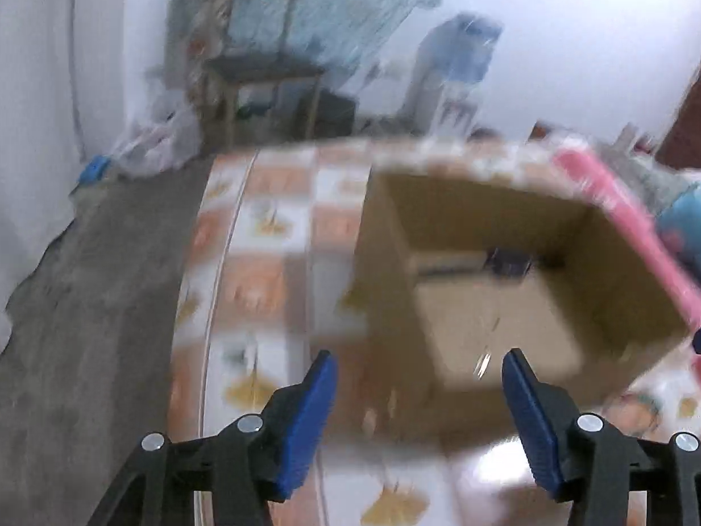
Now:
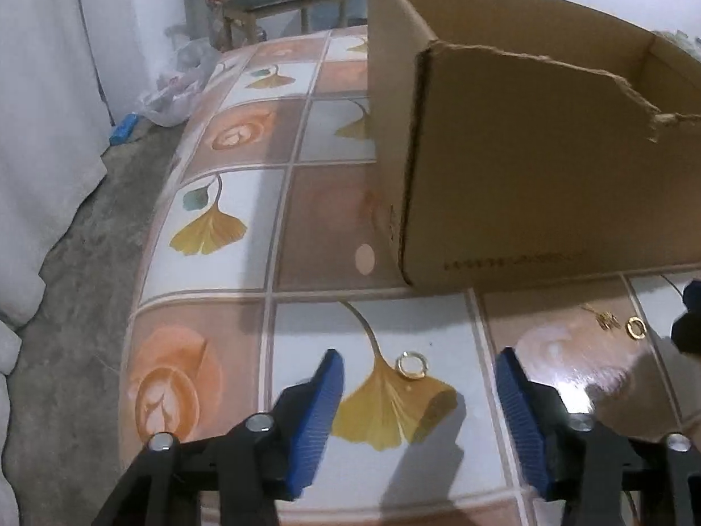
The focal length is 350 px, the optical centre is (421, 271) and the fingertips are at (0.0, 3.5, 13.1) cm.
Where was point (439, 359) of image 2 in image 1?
[419, 484]
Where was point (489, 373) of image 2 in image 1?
[450, 490]
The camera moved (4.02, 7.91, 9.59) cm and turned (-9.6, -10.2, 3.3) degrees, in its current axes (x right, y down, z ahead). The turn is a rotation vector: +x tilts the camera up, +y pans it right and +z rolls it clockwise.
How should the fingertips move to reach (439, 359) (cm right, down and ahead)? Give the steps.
In image 1: (419, 484)
Lens distortion: too large to triangulate
Estimated depth ≈ 14.6 cm
Right of the camera = (x - centre x) * depth / focal length = (439 - 421) * 14.6 / 350 = 0.8 cm
Down from the camera = (y - centre y) * depth / focal length = (359 - 271) * 14.6 / 350 = 3.7 cm
Offset = (right, down, depth) - fingertips = (0.8, 3.7, 14.6) - (0.0, 3.5, 13.1) = (0.8, 0.2, 1.5) cm
Would closing now pinch that exact spot? maybe
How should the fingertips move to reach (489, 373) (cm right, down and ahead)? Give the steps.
In image 1: (450, 490)
Lens distortion: too large to triangulate
Estimated depth ≈ 14.4 cm
Right of the camera ≈ 2.9 cm
Down from the camera ≈ 4.4 cm
Offset = (right, down, depth) - fingertips = (2.9, 4.4, 14.4) - (0.0, 3.5, 13.1) = (2.9, 0.9, 1.3) cm
Would closing now pinch that exact spot? maybe
